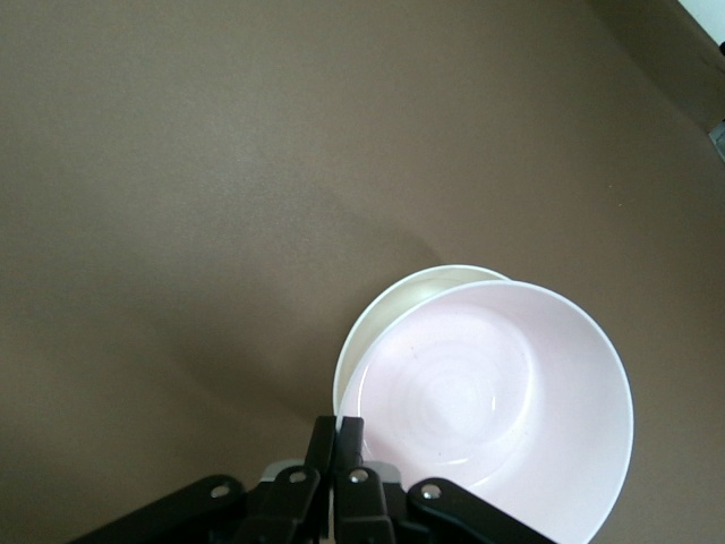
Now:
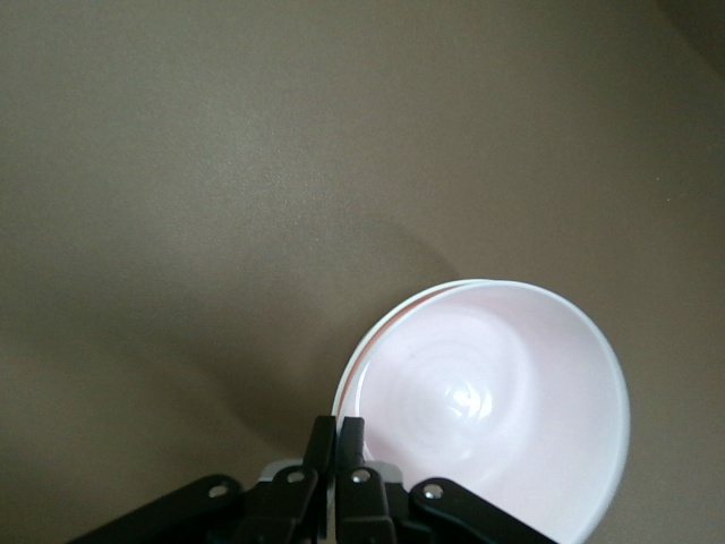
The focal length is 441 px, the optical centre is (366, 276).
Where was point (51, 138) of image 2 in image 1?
[74, 152]
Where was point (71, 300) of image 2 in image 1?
[92, 294]
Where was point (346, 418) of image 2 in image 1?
on the gripper
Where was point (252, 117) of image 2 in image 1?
[250, 132]
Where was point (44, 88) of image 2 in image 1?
[68, 108]
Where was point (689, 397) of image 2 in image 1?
[638, 379]
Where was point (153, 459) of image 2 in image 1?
[164, 433]
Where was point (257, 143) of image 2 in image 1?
[255, 155]
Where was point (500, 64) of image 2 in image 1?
[470, 84]
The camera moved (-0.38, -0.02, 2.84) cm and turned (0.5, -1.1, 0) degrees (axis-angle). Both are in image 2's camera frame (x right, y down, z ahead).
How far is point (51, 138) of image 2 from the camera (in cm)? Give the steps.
Same point in image 1: (74, 152)
Lens distortion: small
Corrected for the turn = (74, 152) rotated by (-0.5, 1.1, 0) degrees = (87, 158)
Shift in x = 87 − 51 = 36 px
Pixels from centre = 87 − 366 = -279 px
Depth = (focal length × move right − pixels from centre × move ahead) / shift = (441 × (-0.38) − (-279) × 2.84) / 36 = (-167.58 − (-792.36)) / 36 = 624.78 / 36 = 17.4 cm
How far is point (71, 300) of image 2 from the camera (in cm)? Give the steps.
Same point in image 1: (92, 294)
Lens distortion: small
Corrected for the turn = (92, 294) rotated by (-0.5, 1.1, 0) degrees = (103, 298)
Shift in x = 103 − 71 = 32 px
Pixels from centre = 103 − 366 = -263 px
Depth = (focal length × move right − pixels from centre × move ahead) / shift = (441 × (-0.38) − (-263) × 2.84) / 32 = (-167.58 − (-746.92)) / 32 = 579.34 / 32 = 18.1 cm
